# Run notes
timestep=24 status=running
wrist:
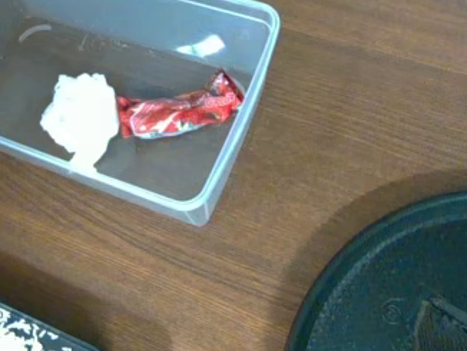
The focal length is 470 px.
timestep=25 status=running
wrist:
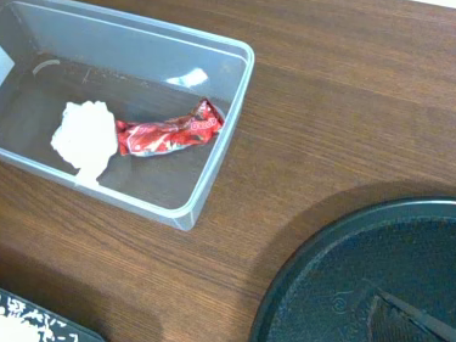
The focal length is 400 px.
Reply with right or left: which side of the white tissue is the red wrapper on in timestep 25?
right

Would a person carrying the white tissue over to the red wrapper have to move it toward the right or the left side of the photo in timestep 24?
right

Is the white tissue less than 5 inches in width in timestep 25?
Yes.

